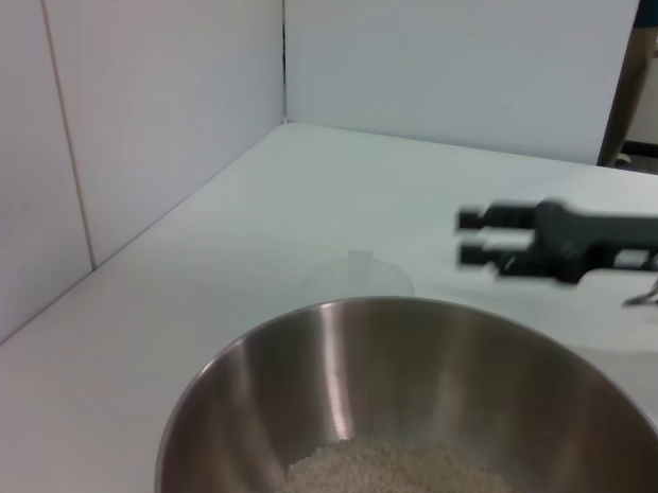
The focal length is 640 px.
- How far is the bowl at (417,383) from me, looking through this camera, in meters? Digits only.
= 0.391
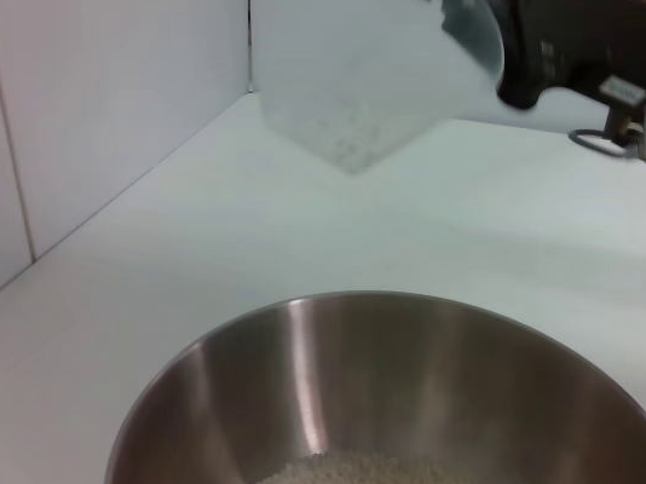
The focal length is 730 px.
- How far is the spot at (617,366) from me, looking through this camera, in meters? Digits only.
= 0.471
